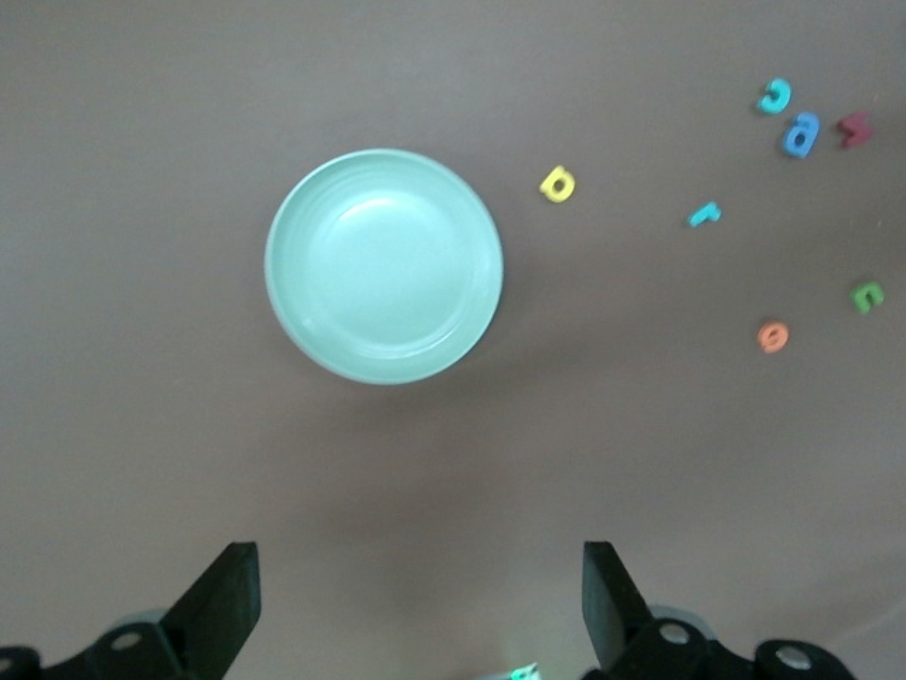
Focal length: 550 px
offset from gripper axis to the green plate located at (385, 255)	Left by 52 millimetres and up by 113 millimetres.
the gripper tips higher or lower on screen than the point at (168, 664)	Higher.
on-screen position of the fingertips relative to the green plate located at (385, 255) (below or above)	Below.
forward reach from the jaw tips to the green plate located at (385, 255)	323 millimetres.
